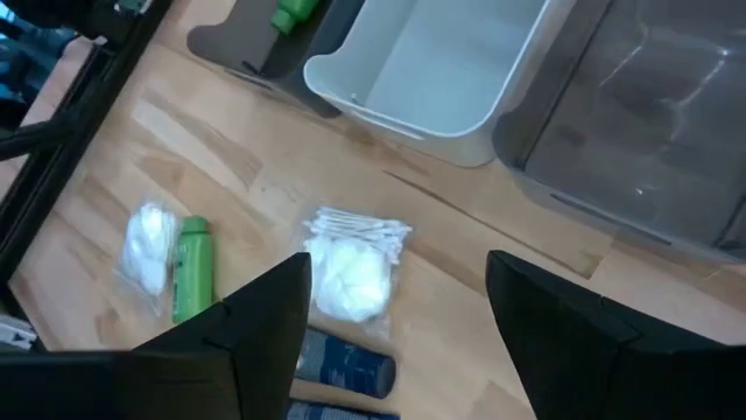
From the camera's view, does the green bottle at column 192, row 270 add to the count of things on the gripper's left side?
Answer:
yes
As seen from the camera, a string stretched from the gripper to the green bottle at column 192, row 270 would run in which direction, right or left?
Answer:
left
